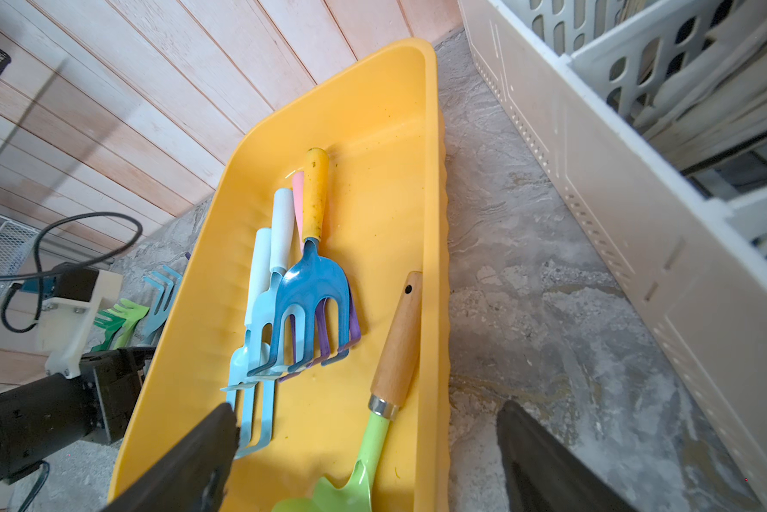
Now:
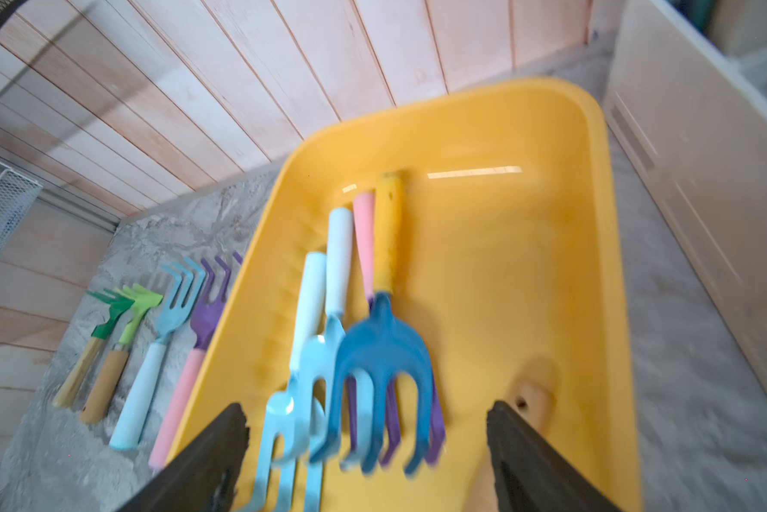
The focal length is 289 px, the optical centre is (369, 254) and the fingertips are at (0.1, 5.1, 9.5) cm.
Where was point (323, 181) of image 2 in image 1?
[267, 171]
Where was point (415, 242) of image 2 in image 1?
[340, 201]
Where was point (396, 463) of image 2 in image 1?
[326, 374]
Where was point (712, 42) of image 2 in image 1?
out of view
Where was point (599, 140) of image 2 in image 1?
[430, 71]
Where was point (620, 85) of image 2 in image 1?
[472, 40]
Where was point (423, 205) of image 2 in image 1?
[346, 171]
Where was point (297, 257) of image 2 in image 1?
[249, 236]
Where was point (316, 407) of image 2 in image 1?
[265, 347]
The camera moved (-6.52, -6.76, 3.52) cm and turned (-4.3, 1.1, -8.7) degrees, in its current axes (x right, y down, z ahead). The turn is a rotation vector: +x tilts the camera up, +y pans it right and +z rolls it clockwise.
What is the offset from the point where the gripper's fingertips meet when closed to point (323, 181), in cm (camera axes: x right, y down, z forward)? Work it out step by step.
Same point in image 1: (267, 171)
Lens distortion: small
With the camera's turn undone = (267, 171) rotated by (4.3, -1.1, 8.7) degrees = (274, 131)
Shift in y = 131 - 181 = -50 px
Pixels from centre = 131 - 254 = -123 px
Depth = (focal length × move down - pixels from centre × move ahead) / shift = (289 × (-6.76) - (-123) × 3.52) / (-50) = (-1953.64 - (-432.96)) / (-50) = -1520.68 / (-50) = 30.4 cm
Right of the camera ≈ -4.8 cm
Down from the camera ≈ -7.2 cm
Offset = (right, down, depth) - fingertips = (-4.8, -7.2, 30.4) - (0.1, 5.1, 9.5) = (-4.9, -12.3, 20.9) cm
Between the fingers? no
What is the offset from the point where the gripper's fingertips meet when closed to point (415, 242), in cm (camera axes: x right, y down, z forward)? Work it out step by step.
Same point in image 1: (340, 201)
Lens distortion: small
With the camera's turn undone = (340, 201) rotated by (4.3, -1.1, 8.7) degrees = (344, 174)
Shift in x = 344 - 415 = -71 px
Pixels from centre = 344 - 369 = -25 px
Depth = (focal length × move right - pixels from centre × move ahead) / shift = (289 × (-6.52) - (-25) × 3.52) / (-71) = (-1884.28 - (-88)) / (-71) = -1796.28 / (-71) = 25.3 cm
Right of the camera = (x - centre x) × depth / focal length = (415 - 369) × 25.3 / 289 = 4.0 cm
Down from the camera = (y - centre y) × depth / focal length = (242 - 254) × 25.3 / 289 = -1.1 cm
Offset = (right, down, depth) - fingertips = (4.0, -1.1, 25.3) - (0.1, 5.1, 9.5) = (3.9, -6.2, 15.8) cm
Between the fingers? no
